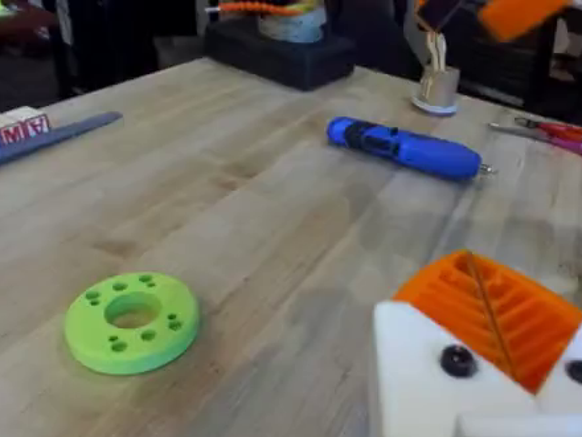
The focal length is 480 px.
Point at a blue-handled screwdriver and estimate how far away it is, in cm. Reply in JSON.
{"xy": [405, 146], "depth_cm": 61.2}
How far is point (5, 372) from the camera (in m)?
0.31
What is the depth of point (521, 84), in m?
1.52
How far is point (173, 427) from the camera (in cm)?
30.0
